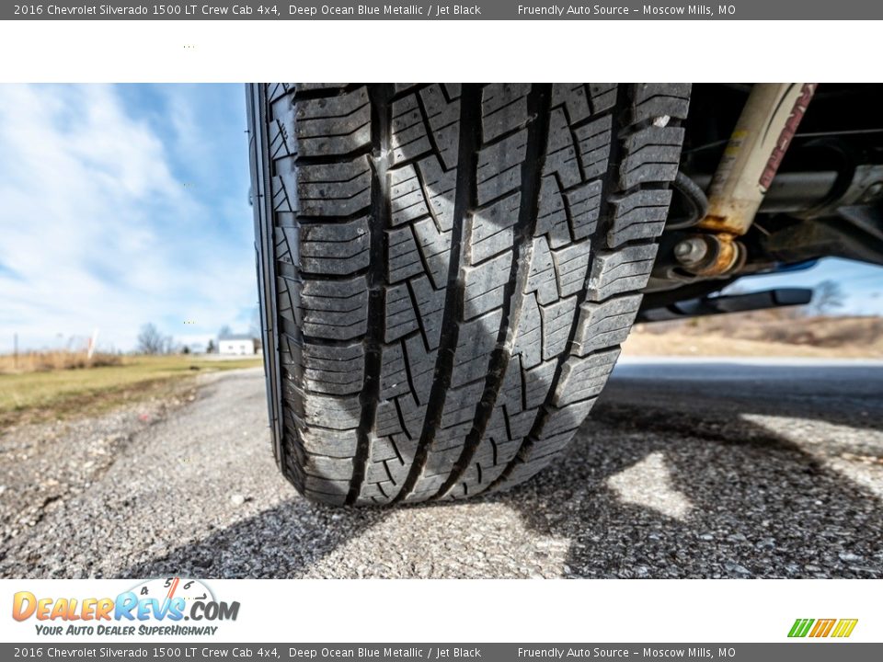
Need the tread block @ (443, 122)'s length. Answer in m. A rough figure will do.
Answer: About 0.05 meters, I think.
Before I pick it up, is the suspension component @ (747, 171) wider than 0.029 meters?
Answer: Yes.
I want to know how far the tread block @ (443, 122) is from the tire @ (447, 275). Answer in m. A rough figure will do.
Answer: Around 0.10 meters.
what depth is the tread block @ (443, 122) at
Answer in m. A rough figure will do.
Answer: Looks like 0.33 meters.
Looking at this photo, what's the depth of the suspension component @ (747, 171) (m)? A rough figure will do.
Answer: Approximately 0.47 meters.
